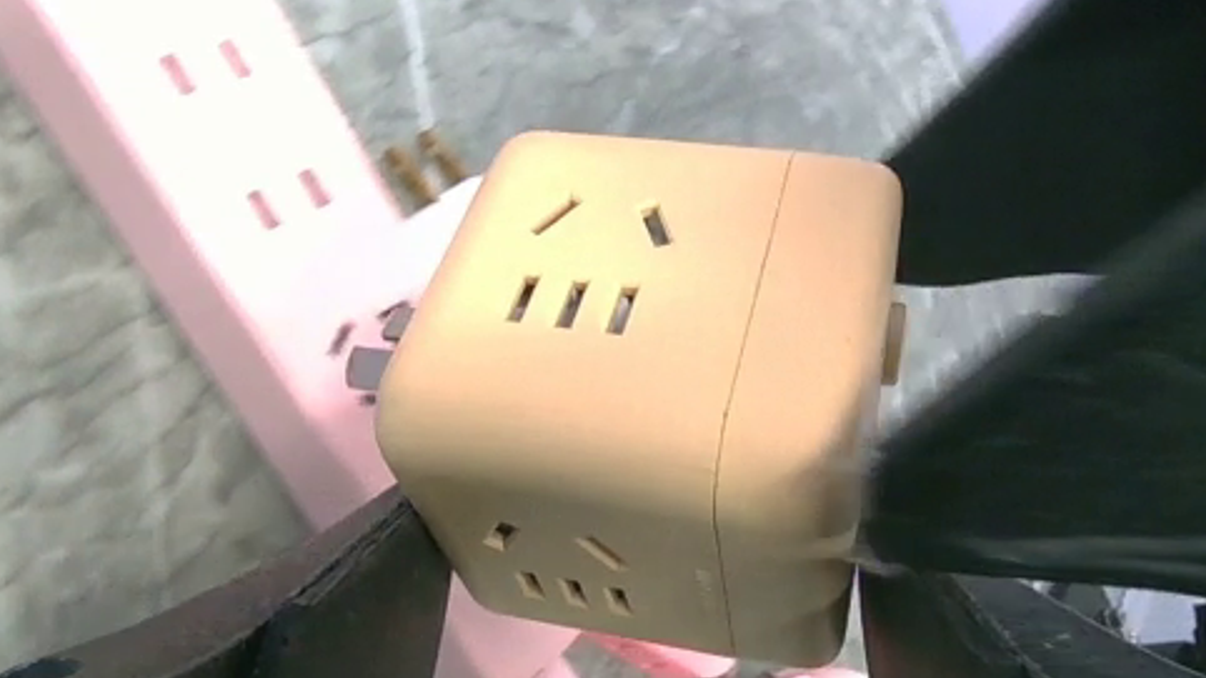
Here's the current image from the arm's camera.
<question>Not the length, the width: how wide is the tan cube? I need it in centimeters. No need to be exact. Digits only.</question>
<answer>6</answer>
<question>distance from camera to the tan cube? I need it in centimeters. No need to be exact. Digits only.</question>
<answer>11</answer>
